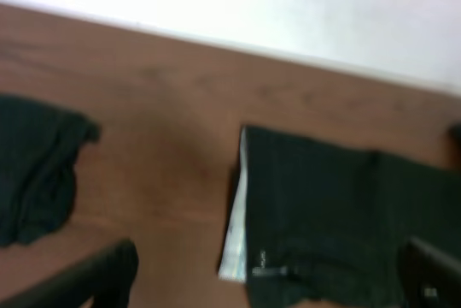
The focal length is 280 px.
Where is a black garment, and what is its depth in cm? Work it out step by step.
Location: (41, 133)
Edge pixels: (46, 106), (46, 233)
Size in the image = 233 − 106 = 127 px
True size ≈ 15.3 cm
Depth = focal length × true size ÷ size in the image = 280 × 15.3 ÷ 127 = 33.7 cm
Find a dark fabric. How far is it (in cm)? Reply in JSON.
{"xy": [341, 201], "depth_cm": 44.2}
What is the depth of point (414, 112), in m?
0.646
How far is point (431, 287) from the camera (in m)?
0.078
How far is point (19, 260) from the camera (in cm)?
28.8
